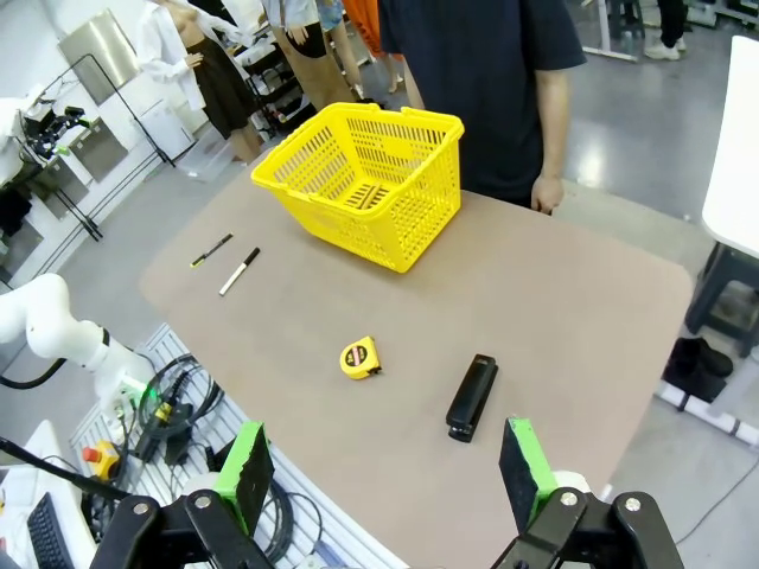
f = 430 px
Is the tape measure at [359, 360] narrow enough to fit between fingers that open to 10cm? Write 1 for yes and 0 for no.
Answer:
1
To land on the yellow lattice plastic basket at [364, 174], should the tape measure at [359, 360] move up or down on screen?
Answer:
up
